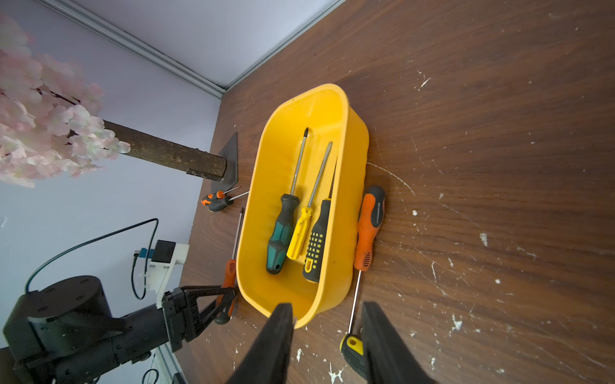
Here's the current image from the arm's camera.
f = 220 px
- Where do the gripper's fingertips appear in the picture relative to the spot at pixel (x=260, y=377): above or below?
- above
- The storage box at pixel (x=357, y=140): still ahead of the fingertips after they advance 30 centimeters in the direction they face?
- no
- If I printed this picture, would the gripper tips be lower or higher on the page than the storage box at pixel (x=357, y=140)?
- lower
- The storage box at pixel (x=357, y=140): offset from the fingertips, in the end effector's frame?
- right: 43 millimeters; up: 30 millimeters; forward: 177 millimeters
